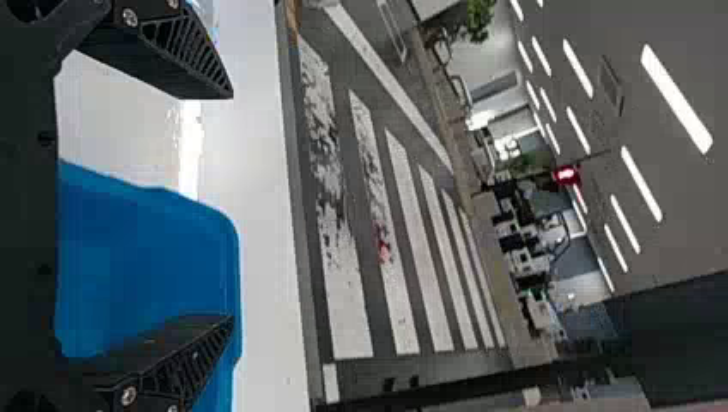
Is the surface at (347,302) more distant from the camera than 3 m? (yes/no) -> No.
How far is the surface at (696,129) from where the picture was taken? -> Close to 3.26 m.
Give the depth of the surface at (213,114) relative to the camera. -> Around 0.47 m.
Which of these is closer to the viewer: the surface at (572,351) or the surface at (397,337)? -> The surface at (397,337) is closer.
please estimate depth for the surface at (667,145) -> About 3.77 m from the camera.
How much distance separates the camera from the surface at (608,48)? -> Depth: 4.28 m.
